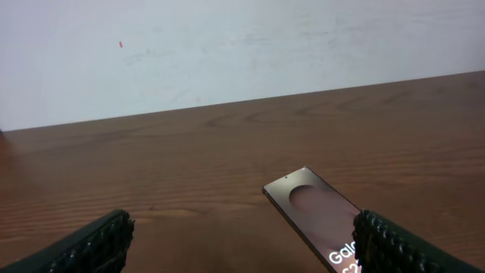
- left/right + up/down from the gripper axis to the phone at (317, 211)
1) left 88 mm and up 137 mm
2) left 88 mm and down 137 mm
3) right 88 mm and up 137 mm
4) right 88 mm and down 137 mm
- 4
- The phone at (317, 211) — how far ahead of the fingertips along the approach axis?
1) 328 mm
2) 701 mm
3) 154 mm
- 3
